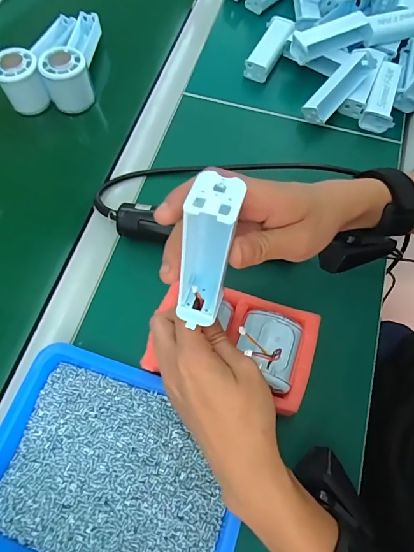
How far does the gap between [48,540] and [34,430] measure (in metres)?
0.088

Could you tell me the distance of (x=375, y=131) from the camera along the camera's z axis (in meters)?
0.489

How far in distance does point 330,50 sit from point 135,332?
44.7 centimetres

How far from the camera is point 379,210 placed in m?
0.280

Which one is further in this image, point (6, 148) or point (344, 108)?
point (6, 148)

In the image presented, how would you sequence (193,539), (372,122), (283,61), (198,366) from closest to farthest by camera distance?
(198,366)
(193,539)
(372,122)
(283,61)

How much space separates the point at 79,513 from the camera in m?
0.313

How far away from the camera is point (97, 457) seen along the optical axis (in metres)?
0.332

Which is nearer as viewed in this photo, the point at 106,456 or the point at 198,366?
the point at 198,366

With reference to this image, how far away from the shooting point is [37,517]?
0.314m

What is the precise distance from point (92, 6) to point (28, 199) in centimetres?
122.5

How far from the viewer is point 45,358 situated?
355 millimetres

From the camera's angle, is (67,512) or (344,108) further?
(344,108)

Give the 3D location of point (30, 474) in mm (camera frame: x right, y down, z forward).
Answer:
(-155, 174, 328)

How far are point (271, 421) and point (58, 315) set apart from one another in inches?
10.03

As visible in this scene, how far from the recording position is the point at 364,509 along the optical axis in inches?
14.53

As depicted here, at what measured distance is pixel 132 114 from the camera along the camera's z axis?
7.135 feet

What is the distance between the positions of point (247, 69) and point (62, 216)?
2.250ft

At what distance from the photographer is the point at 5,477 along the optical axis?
1.070ft

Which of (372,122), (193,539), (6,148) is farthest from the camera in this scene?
(6,148)

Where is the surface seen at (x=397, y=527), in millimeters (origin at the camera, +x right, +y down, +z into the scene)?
(182, 240, 355)

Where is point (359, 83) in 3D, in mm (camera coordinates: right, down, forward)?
(201, -253, 494)

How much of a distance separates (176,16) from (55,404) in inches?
79.68
